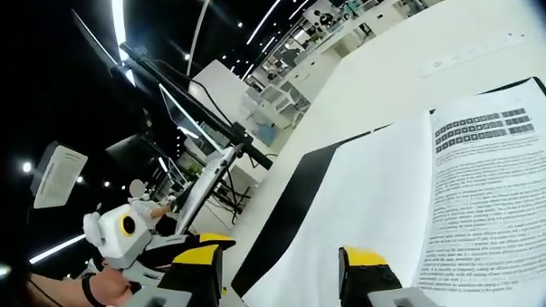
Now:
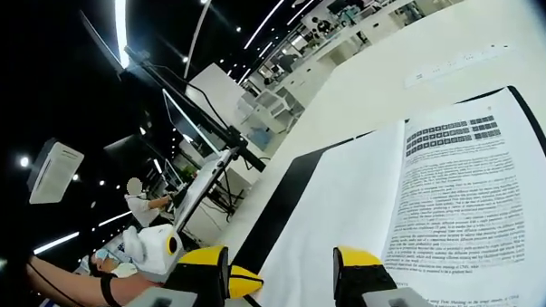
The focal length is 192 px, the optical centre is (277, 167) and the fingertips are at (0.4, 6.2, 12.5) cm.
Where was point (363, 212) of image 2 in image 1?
[390, 219]
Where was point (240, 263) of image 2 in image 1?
[247, 271]
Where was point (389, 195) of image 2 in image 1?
[421, 199]
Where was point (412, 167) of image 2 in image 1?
[445, 165]
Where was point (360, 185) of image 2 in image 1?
[385, 185]
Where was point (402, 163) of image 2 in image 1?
[433, 161]
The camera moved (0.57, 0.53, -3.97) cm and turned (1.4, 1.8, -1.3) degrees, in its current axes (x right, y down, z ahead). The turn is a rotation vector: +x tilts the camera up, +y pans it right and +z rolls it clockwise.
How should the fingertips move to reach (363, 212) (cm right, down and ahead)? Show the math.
Same point in image 1: (390, 219)
Lens distortion: too large to triangulate
Depth by eye ≈ 19.6 cm
Right of the camera ≈ 9.7 cm
Down from the camera ≈ 5.1 cm
Offset = (right, down, depth) - fingertips = (9.7, 5.1, 19.6) - (0.4, 6.2, 12.5) = (9.3, -1.1, 7.1) cm
Between the fingers? no
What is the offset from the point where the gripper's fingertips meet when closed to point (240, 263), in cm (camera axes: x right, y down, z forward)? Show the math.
Same point in image 1: (247, 271)
Lens distortion: too large to triangulate
Depth by eye ≈ 32.2 cm
Right of the camera ≈ -6.9 cm
Down from the camera ≈ 18.0 cm
Offset = (right, down, depth) - fingertips = (-6.9, 18.0, 32.2) - (0.4, 6.2, 12.5) = (-7.3, 11.8, 19.7) cm
Between the fingers? no
